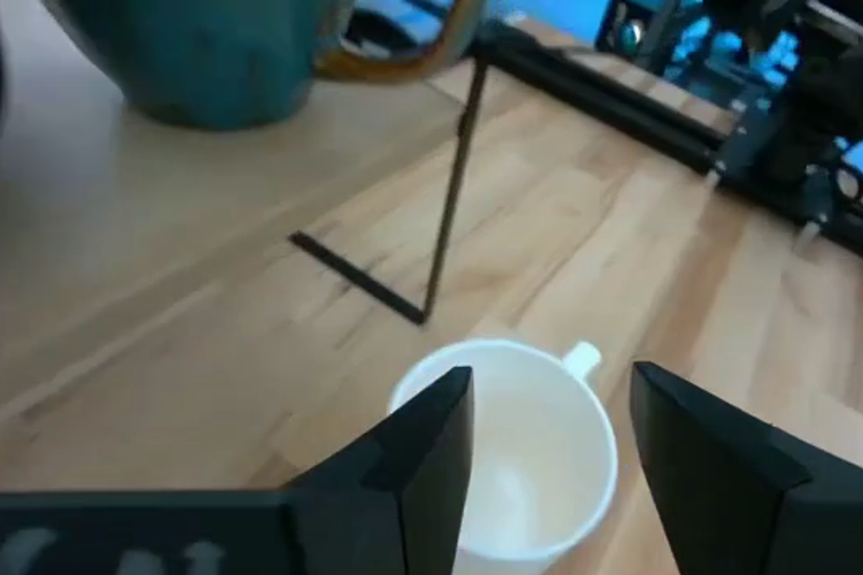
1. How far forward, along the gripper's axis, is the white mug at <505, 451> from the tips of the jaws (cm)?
Approximately 11.5 centimetres.
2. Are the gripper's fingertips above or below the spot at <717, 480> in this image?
Above.
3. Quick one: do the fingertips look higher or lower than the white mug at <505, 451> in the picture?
Higher.
